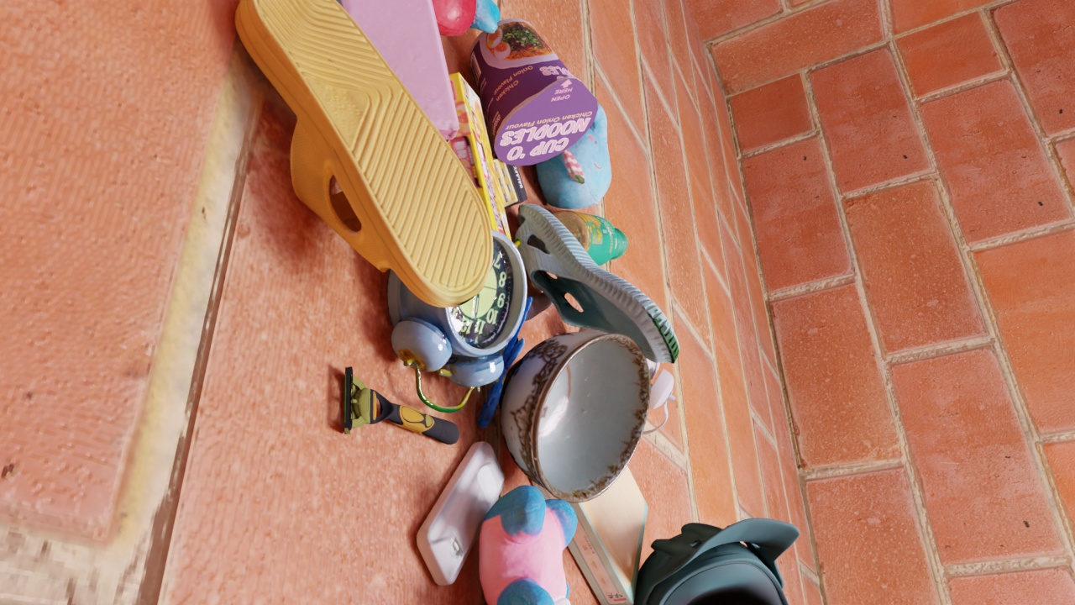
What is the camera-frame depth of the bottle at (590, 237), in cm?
100.3
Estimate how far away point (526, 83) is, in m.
0.778
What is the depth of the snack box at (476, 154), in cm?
71.3
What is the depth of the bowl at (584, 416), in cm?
71.9
